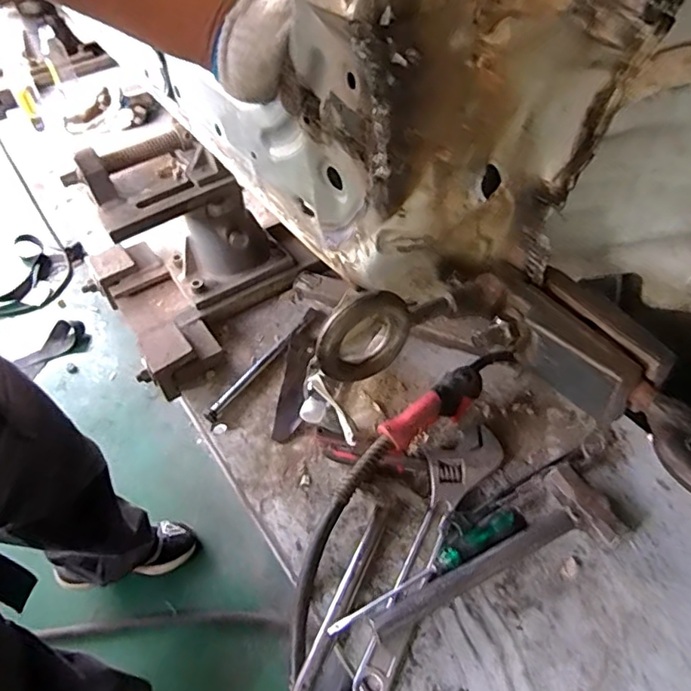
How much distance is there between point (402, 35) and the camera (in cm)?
27.9

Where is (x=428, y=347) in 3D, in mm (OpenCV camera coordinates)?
(132, 3, 885)

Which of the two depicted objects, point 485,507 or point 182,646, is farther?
point 182,646

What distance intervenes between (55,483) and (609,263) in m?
0.72

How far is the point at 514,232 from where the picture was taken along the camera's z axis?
1.268 feet

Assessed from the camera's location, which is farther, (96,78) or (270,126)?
(96,78)

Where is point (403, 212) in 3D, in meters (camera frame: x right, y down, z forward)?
(0.039, -0.088, 0.368)

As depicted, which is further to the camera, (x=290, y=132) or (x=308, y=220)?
(x=308, y=220)

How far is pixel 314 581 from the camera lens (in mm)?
668

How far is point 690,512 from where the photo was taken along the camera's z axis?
0.69m

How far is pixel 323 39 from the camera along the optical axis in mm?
328

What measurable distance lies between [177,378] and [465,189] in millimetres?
615

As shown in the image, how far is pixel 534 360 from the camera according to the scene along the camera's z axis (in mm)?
370

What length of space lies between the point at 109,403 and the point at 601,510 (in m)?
1.24

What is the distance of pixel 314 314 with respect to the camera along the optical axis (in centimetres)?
93.7

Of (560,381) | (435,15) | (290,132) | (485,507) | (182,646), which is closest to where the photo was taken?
(435,15)

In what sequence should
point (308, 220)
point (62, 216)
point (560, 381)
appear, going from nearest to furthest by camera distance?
point (560, 381), point (308, 220), point (62, 216)

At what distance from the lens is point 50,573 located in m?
1.15

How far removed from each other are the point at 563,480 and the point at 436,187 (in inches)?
18.88

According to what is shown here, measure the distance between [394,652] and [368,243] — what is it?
0.44 metres

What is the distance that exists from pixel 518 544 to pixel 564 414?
0.23 metres

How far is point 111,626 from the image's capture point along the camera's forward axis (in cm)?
111.1

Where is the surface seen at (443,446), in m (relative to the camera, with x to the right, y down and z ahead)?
(0.135, 0.138, 0.764)
